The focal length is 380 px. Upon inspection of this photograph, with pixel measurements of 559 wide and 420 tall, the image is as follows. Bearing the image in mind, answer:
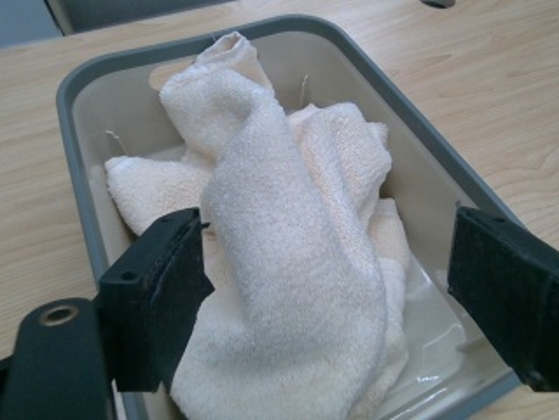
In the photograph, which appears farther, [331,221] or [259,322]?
[331,221]

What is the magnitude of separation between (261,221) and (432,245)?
0.141 m

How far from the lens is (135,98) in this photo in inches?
10.70

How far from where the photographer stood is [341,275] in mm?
158

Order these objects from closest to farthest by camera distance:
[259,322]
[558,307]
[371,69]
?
[558,307]
[259,322]
[371,69]

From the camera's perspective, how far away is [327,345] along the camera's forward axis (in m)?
0.149

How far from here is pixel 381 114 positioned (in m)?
0.253

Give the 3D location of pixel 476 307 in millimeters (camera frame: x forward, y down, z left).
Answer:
(86, 22, -45)

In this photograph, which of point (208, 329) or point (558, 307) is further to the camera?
point (208, 329)

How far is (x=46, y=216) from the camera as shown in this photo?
0.284 meters

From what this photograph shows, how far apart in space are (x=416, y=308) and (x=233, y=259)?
142mm

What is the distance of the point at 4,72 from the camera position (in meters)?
0.370

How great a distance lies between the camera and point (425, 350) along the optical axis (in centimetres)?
23.5

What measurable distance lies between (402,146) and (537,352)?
0.191 metres

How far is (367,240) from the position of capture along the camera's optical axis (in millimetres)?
183

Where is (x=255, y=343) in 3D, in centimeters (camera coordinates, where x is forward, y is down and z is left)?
(14.9, 5.2, 0.9)

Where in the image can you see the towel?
(283, 254)

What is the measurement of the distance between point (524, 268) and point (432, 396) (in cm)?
18.5
